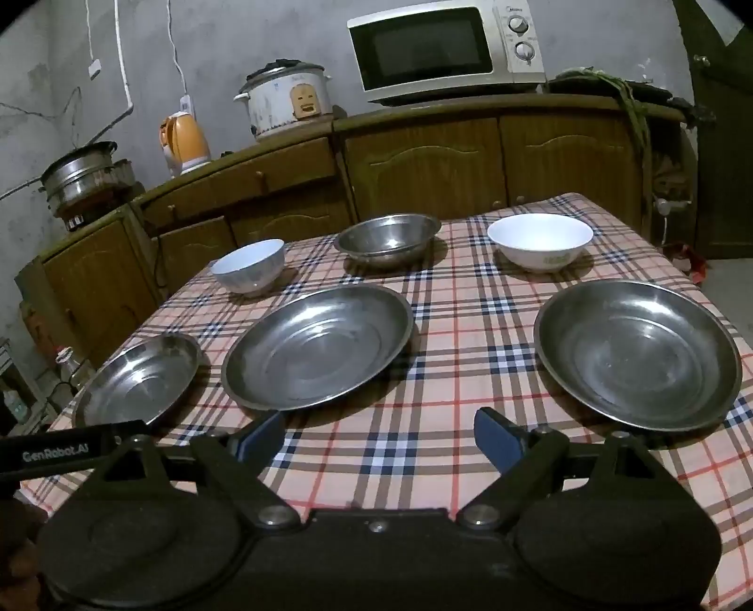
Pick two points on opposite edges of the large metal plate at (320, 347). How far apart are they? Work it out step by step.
Physical size: about 20.3 cm
Opposite edges: (225, 389), (409, 306)
Size in pixels = sqrt((409 - 225)^2 + (389 - 306)^2) = 202 px
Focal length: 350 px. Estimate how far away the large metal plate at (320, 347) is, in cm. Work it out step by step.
Distance = focal length * physical size / size in pixels = 350 * 20.3 / 202 = 35.2 cm
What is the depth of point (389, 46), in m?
0.644
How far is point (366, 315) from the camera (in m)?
0.404
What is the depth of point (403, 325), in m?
0.347
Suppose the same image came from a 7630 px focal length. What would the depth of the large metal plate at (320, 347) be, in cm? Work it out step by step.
Distance = focal length * physical size / size in pixels = 7630 * 20.3 / 202 = 766.8 cm
